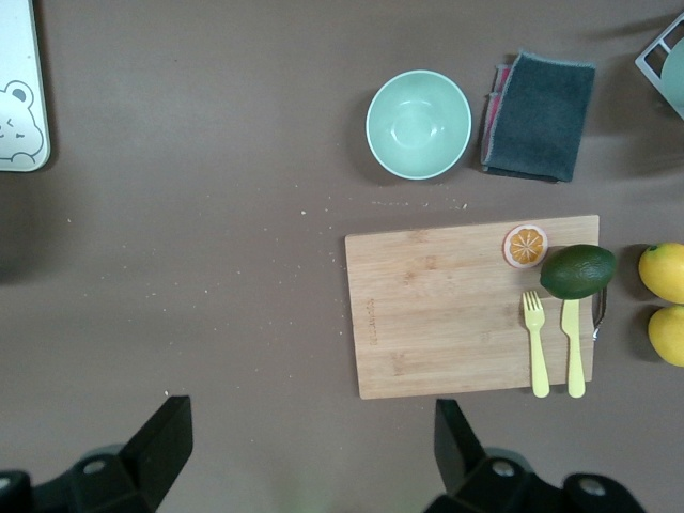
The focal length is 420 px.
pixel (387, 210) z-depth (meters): 0.542
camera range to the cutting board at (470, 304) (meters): 0.552
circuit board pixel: not in frame
